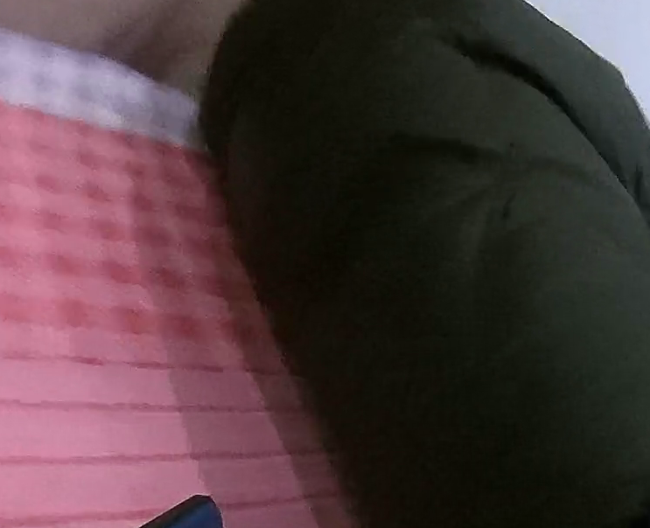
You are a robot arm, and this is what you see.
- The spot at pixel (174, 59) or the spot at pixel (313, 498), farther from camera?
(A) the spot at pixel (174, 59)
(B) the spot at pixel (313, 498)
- A
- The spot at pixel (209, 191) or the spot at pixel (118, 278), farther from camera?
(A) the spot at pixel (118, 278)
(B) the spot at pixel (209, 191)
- B
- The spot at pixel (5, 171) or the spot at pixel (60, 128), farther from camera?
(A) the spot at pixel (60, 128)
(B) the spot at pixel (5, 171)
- A
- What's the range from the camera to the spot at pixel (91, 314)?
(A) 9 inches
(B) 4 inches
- A
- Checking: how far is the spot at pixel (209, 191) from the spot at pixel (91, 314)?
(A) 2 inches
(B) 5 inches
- B
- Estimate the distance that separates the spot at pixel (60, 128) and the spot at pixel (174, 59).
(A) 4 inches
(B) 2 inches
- A
